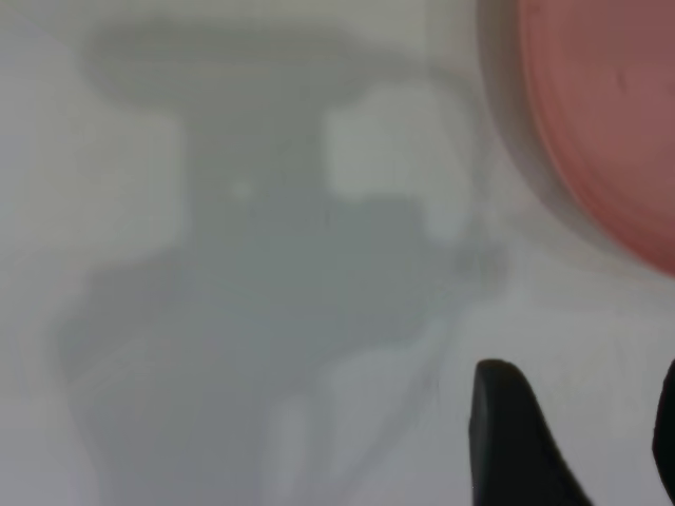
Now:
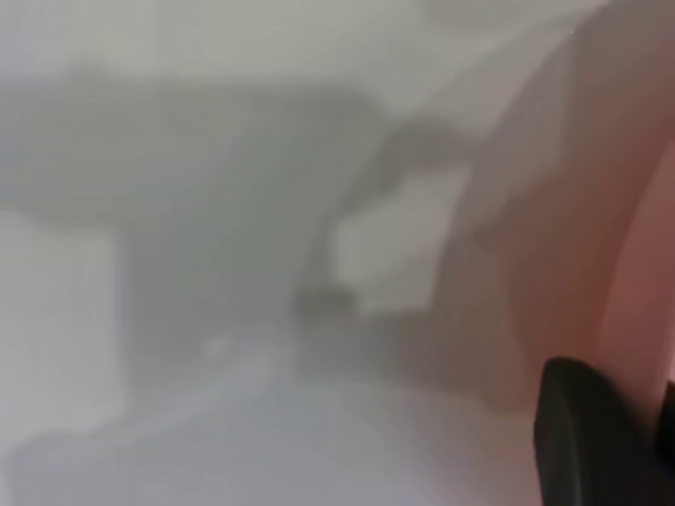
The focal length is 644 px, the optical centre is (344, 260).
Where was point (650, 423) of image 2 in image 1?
on the gripper
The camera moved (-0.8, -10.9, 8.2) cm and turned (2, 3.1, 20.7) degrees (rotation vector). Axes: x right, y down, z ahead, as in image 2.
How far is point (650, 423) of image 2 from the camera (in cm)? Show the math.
Same point in image 1: it moves with the camera, so can't triangulate
Depth ≈ 10.2 cm
